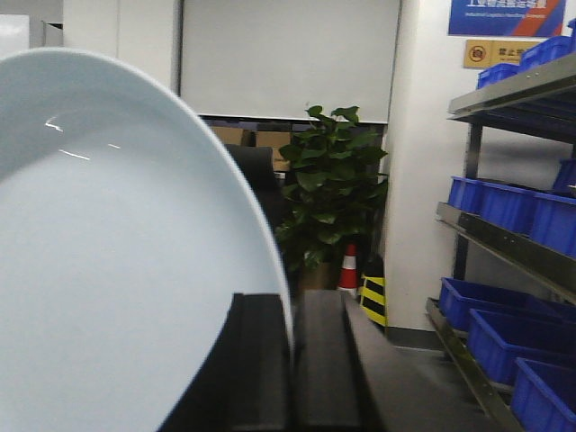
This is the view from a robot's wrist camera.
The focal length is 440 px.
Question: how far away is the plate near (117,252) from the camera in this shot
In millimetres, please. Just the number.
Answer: 165

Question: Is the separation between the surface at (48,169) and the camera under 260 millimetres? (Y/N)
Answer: Y

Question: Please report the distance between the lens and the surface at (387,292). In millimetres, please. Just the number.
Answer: 2325

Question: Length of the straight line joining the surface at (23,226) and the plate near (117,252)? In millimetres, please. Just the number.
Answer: 38

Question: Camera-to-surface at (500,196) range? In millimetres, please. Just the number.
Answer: 1575

